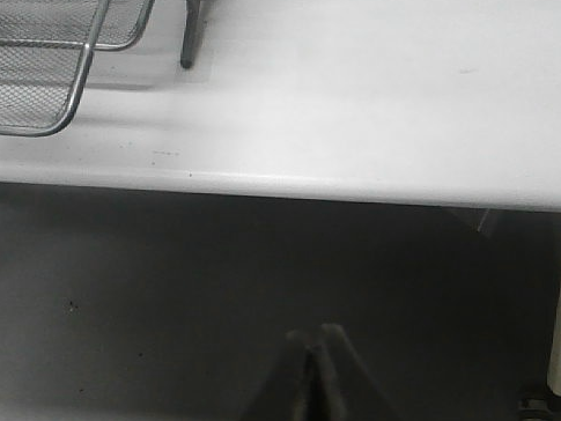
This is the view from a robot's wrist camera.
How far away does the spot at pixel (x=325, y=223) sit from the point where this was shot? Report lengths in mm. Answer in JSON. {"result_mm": 1245}
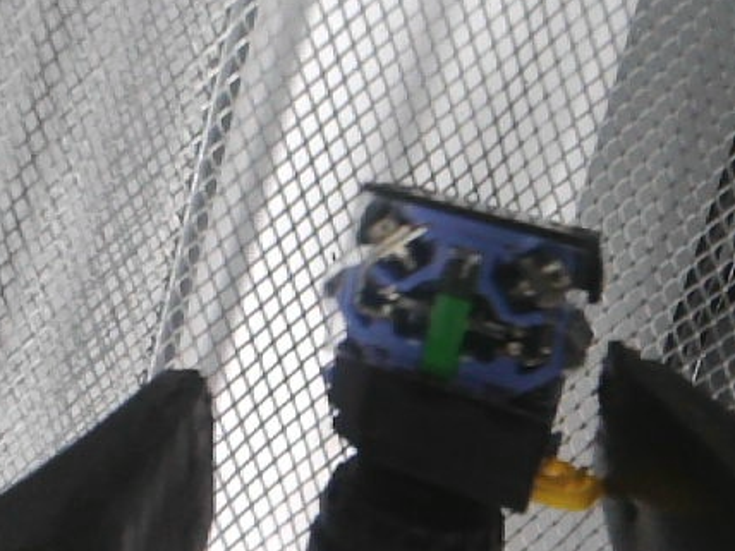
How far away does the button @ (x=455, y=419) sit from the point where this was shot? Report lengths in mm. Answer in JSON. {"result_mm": 119}
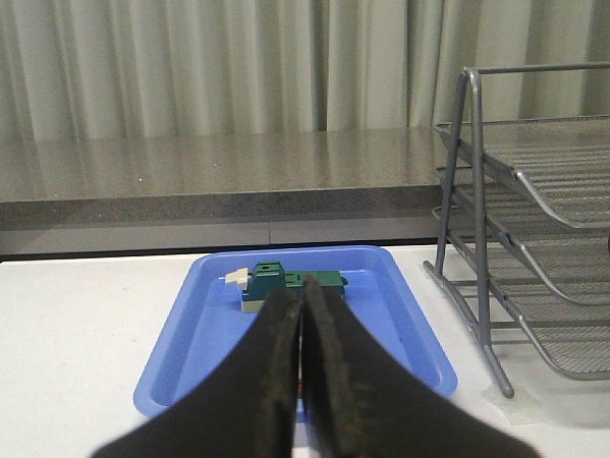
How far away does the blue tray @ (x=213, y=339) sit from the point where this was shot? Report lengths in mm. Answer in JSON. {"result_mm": 534}
